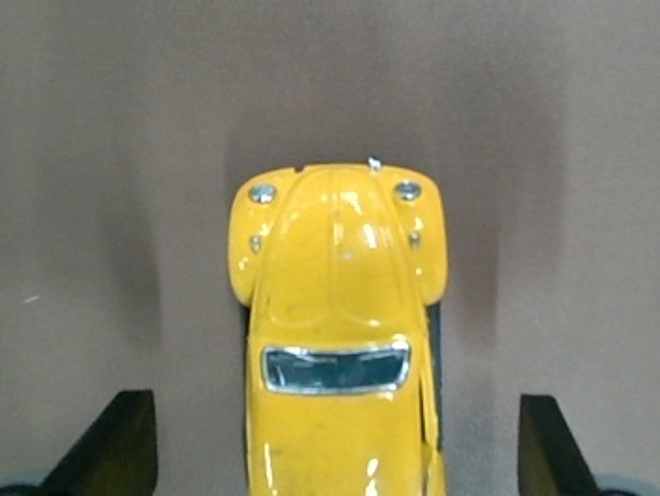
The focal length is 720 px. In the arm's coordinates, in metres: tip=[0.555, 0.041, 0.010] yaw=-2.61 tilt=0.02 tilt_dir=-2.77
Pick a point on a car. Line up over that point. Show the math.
Car: pixel (340, 414)
Going straight down, the gripper lands at: (343, 418)
Error right in the image: about 0.000 m
Error up in the image: about 0.010 m
Image right, in the arm's axes = (cos(yaw), sin(yaw)) = (cos(-2.61), sin(-2.61)) = (-0.862, -0.507)
Image up, in the arm's axes = (-sin(yaw), cos(yaw)) = (0.507, -0.862)
Move = error right * image right + error up * image up = 0.000 * (-0.862, -0.507) + 0.010 * (0.507, -0.862) = (0.005, -0.009) m
Target = tip + move = (0.555, 0.041) + (0.005, -0.009) = (0.560, 0.032) m
Distance to move = sqrt(0.005^2 + (-0.009)^2) = 0.010 m
Already lined up (within 0.02 m)? 0.010 < 0.02, so yes
